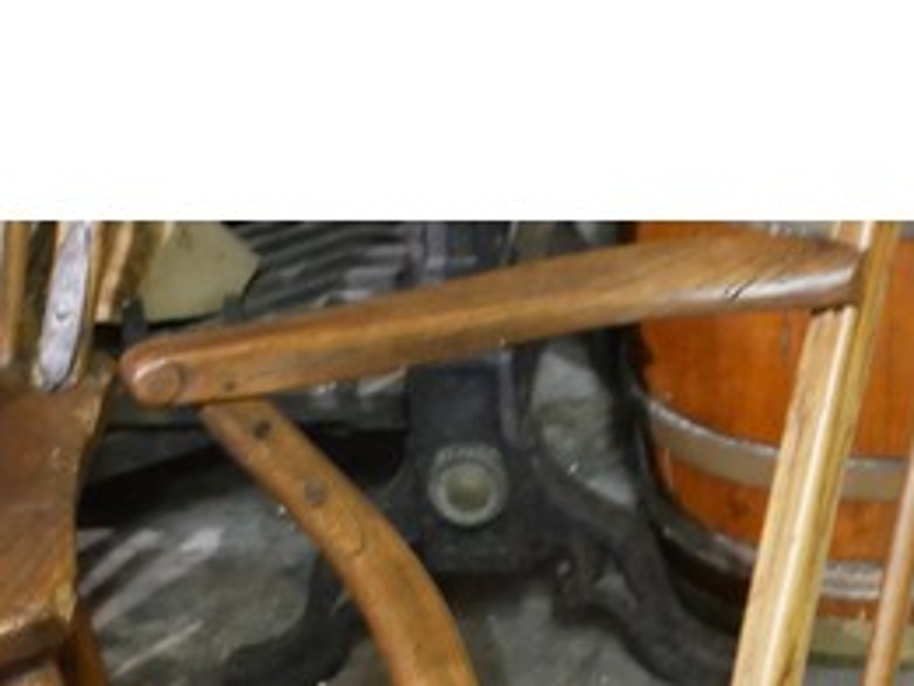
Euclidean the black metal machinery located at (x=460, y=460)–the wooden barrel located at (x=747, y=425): 0.21m
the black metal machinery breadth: 0.42m
